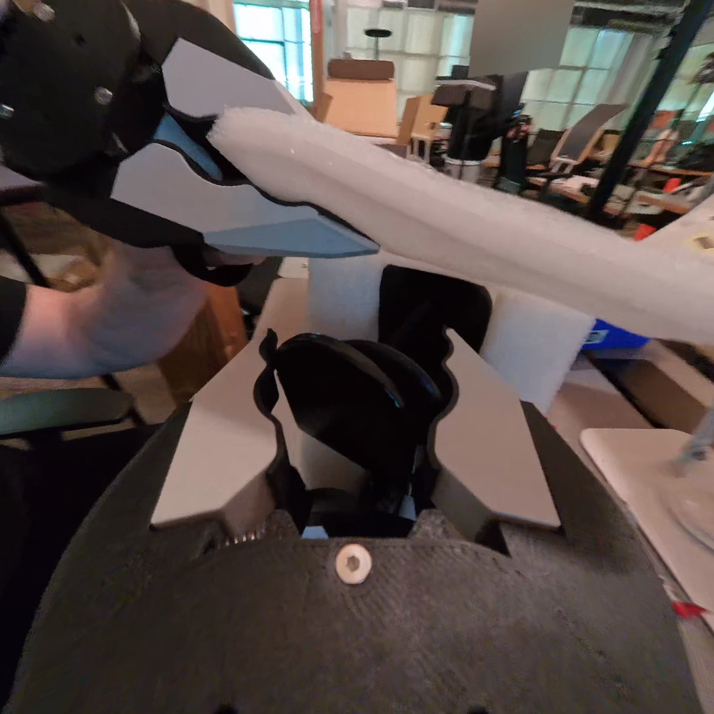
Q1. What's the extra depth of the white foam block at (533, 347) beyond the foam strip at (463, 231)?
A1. 0.032 m

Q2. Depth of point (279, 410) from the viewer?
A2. 0.398 m

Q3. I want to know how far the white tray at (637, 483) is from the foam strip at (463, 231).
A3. 0.427 m

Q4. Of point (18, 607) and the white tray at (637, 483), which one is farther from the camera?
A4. The white tray at (637, 483)

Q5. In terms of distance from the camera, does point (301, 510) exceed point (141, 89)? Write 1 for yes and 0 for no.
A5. 1

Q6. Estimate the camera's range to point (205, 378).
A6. 0.762 m

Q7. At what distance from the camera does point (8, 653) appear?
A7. 0.259 m

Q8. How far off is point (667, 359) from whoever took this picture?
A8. 0.539 m

